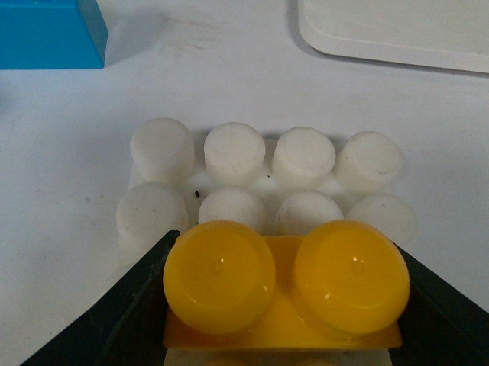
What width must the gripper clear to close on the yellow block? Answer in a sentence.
The yellow block has a width of 1 inch.
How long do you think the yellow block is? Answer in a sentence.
Physically, the yellow block is about 2 inches in length.
